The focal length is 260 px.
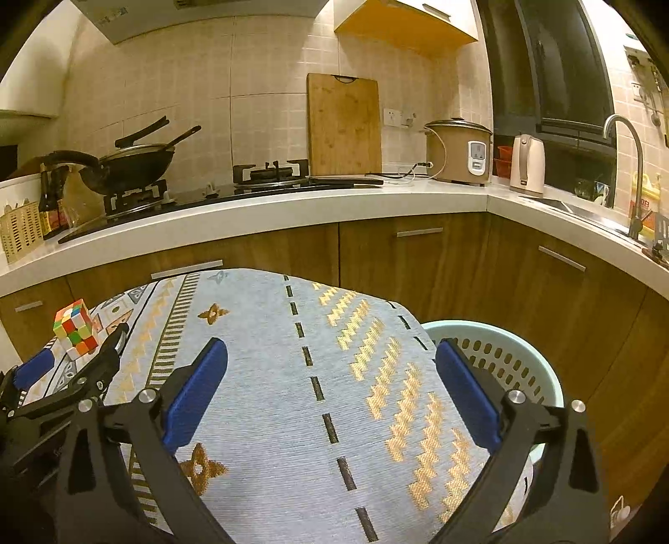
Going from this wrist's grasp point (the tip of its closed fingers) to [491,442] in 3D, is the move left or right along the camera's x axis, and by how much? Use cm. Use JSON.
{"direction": "right", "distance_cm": 4.4}

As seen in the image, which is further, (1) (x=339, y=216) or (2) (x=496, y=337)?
(1) (x=339, y=216)

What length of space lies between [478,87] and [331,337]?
53.25 inches

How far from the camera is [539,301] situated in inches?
19.78

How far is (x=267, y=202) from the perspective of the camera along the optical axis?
1.356 feet

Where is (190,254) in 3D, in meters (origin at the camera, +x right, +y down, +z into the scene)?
(-0.252, -0.032, 0.403)

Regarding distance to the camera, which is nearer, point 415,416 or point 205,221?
point 415,416

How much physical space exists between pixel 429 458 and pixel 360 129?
1.093 meters

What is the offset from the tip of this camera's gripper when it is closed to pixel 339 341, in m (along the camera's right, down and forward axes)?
(0.005, 0.032, 0.123)

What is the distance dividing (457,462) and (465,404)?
0.361ft

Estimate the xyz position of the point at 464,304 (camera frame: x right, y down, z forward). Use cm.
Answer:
(42.8, 10.2, 76.0)

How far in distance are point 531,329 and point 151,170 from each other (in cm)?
109.1

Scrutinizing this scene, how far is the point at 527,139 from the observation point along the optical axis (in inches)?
26.18

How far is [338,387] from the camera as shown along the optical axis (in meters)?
0.199

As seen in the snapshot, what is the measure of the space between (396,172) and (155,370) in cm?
116.2

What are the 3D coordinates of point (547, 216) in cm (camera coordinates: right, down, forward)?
(49.5, -13.0, 43.3)

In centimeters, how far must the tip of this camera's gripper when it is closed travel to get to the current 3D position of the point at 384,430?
9.1

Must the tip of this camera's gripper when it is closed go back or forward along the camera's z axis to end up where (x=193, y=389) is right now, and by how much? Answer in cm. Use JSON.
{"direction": "back", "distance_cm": 5.5}

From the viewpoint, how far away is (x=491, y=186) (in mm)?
810

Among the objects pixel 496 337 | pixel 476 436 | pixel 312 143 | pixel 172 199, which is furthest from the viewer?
pixel 312 143

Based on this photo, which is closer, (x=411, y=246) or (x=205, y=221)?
(x=205, y=221)

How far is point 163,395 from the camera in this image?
0.210 feet

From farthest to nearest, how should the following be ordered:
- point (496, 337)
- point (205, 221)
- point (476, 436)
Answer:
point (205, 221), point (496, 337), point (476, 436)

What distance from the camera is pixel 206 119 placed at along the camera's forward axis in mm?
746

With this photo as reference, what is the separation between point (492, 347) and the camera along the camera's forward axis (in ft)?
1.141

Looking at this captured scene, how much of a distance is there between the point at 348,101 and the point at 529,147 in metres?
0.746

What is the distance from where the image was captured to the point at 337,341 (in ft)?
0.827
